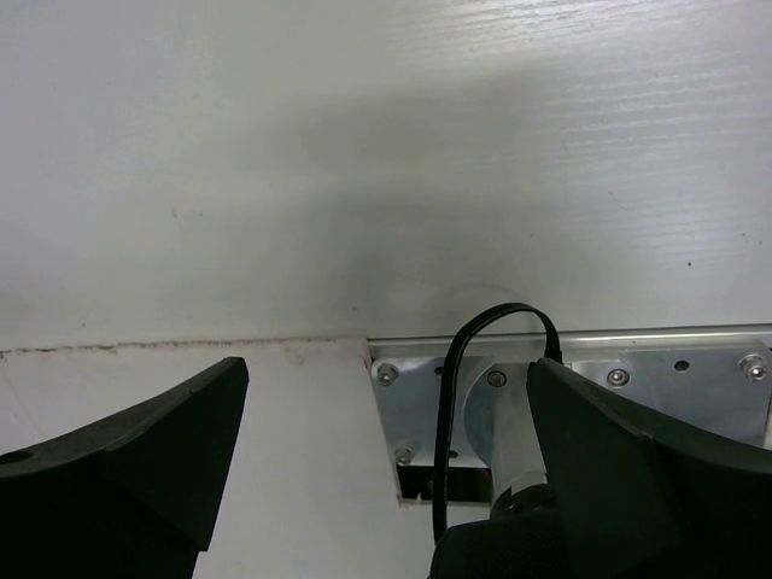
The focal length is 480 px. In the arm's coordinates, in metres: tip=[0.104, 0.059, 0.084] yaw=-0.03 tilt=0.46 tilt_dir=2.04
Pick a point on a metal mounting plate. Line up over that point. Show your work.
Metal mounting plate: at (682, 373)
Where the gripper would land: (433, 249)
Offset right in the image ≈ 0.119 m
Offset up in the image ≈ -0.042 m
Image right, in the arm's axes = (cos(yaw), sin(yaw)) = (cos(-0.03), sin(-0.03)) = (1.000, -0.030)
Image up, in the arm's axes = (-sin(yaw), cos(yaw)) = (0.030, 1.000)
Move = offset right · image right + offset up · image up = 0.119 · (1.000, -0.030) + (-0.042) · (0.030, 1.000) = (0.118, -0.046) m
Goal = tip + move = (0.104, 0.059) + (0.118, -0.046) = (0.222, 0.013) m
Length of the move = √(0.118² + (-0.046)²) = 0.127 m
Lined up to begin with (within 0.02 m)? 0.127 ≥ 0.02, so no
